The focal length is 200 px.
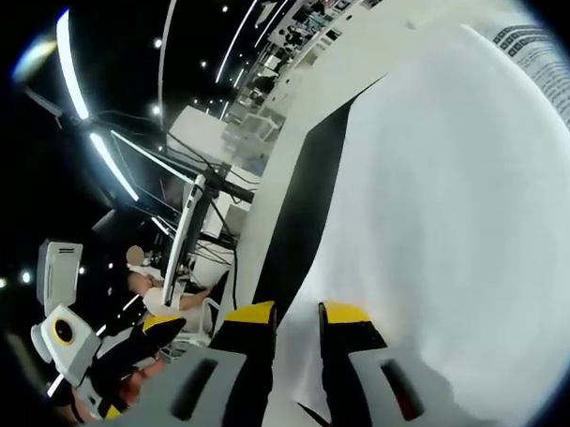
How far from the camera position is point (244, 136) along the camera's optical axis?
10.900 feet

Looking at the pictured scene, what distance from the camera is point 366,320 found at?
0.080 metres

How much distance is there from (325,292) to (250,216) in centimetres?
30.6

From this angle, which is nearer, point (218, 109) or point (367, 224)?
point (367, 224)

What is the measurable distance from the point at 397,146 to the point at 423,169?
34 mm

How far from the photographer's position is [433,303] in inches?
2.29

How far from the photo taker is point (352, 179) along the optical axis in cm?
15.3

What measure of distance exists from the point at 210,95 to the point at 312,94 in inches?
188.78

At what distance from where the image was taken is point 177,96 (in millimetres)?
3365

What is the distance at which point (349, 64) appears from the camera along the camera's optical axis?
289 millimetres

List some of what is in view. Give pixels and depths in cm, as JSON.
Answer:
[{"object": "sheet", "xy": [455, 205], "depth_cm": 6.5}]

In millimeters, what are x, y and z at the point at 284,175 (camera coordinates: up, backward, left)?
(63, -323, 1)

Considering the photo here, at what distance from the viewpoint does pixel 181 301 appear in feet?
3.921

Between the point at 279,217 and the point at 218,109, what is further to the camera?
the point at 218,109

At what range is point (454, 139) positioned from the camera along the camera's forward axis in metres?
0.072

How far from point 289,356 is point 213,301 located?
1.403m

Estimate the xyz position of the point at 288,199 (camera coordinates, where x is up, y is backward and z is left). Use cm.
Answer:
(1.8, -26.1, -0.4)

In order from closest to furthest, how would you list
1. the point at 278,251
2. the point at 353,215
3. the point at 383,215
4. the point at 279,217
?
the point at 383,215 < the point at 353,215 < the point at 278,251 < the point at 279,217
